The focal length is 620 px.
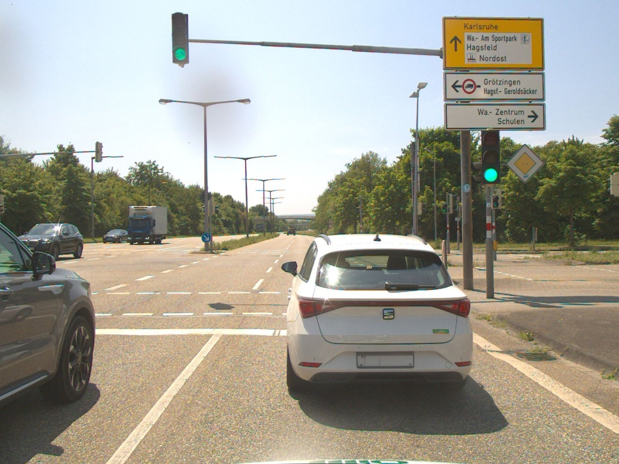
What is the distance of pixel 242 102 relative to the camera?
3914cm

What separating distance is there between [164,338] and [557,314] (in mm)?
6254

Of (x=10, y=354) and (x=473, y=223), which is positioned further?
(x=473, y=223)

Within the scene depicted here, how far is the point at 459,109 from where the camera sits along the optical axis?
15.3 metres

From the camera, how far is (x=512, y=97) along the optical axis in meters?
15.4

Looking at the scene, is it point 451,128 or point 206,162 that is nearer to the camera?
point 451,128

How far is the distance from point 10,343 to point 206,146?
35.4m

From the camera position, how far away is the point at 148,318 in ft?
35.0

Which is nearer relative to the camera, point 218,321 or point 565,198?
point 218,321

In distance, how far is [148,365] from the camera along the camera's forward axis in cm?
693

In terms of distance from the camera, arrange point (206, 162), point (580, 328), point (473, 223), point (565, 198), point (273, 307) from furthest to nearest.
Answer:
point (473, 223) > point (565, 198) > point (206, 162) > point (273, 307) > point (580, 328)

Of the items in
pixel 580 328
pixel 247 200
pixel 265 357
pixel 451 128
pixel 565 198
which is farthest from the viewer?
pixel 247 200

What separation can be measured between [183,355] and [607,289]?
11485 millimetres

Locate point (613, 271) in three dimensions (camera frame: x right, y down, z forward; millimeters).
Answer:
(10426, 1282, 21210)

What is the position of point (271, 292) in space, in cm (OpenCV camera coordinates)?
(-91, 138, 1496)

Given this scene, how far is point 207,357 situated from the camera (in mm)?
7508

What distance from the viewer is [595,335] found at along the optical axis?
319 inches

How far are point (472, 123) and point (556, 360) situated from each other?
9087 millimetres

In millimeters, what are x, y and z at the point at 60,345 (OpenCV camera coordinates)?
(-2043, 892, 5196)

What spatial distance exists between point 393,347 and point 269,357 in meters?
2.96

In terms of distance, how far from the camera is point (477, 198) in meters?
61.5

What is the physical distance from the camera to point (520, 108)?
15456 mm

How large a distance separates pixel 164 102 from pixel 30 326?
3603cm
